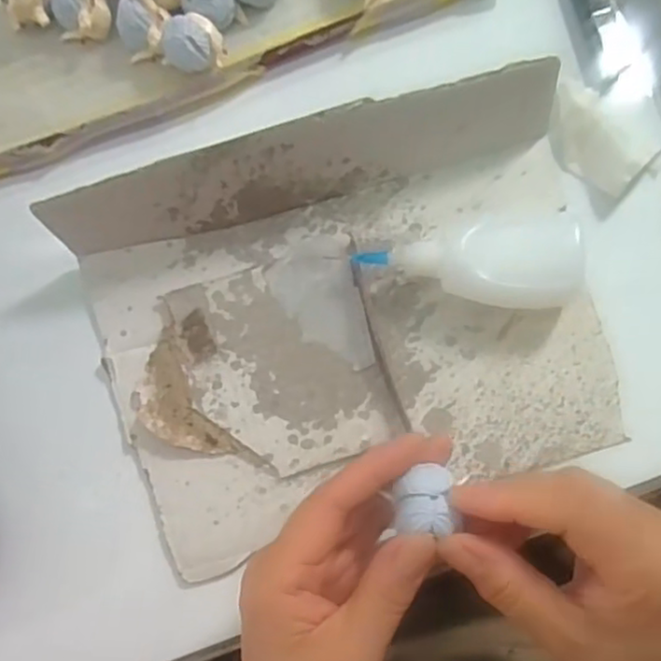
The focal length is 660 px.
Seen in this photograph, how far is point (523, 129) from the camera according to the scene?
33.0cm

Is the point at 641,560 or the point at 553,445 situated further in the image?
the point at 553,445

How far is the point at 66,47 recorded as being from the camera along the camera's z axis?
0.370 meters

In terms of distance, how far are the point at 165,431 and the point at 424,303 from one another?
139 mm

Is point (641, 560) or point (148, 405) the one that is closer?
point (641, 560)

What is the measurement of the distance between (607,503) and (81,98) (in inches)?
12.45

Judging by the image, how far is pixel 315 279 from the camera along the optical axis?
334 millimetres

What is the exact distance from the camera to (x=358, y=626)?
22.6cm

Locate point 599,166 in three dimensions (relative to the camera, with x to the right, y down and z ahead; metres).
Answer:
(0.133, -0.076, 0.330)

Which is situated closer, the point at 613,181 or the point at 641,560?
the point at 641,560

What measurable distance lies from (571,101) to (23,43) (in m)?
0.268

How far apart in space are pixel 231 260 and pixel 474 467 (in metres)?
0.156

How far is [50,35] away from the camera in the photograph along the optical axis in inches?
14.54

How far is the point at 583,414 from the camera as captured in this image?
313 millimetres

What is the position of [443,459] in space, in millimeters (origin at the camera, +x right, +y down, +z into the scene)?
(46, 54, 259)

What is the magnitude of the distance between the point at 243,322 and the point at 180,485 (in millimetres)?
85

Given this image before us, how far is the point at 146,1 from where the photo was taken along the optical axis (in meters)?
0.347

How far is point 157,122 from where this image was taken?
1.173ft

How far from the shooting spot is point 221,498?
317 millimetres

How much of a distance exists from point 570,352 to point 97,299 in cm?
23.2

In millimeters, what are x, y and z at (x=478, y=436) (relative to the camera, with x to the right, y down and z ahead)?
(73, 54, 314)
